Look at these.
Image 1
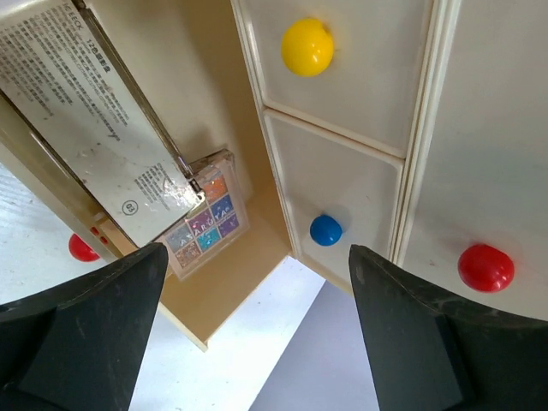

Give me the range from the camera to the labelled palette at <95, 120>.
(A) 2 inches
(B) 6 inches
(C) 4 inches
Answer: B
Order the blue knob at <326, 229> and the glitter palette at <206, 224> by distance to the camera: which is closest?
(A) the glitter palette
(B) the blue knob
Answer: B
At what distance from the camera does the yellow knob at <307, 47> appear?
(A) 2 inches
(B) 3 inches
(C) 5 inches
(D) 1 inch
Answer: C
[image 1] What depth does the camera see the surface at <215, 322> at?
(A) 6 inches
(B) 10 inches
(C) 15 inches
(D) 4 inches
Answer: B
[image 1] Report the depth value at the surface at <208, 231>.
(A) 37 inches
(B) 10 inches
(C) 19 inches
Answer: B
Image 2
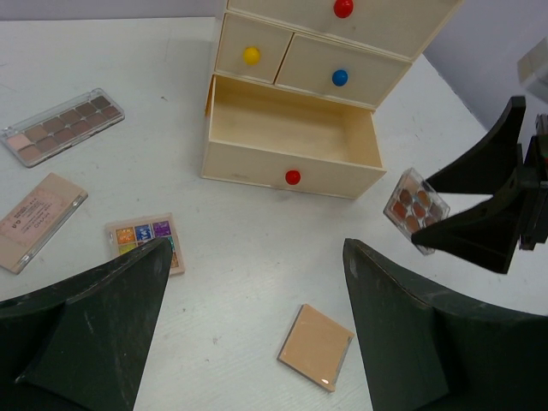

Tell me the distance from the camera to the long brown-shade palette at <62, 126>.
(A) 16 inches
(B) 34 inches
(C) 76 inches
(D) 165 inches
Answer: A
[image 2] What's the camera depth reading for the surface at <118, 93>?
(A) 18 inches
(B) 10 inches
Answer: A
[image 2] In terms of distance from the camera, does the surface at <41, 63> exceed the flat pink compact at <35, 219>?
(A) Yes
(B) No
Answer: A
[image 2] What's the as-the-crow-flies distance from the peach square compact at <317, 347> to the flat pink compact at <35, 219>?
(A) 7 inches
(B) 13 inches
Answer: B
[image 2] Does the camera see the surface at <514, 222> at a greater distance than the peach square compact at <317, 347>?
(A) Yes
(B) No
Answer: B
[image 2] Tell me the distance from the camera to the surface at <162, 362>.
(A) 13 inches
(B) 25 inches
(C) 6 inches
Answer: A
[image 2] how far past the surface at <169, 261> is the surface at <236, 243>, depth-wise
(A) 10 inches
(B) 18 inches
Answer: A
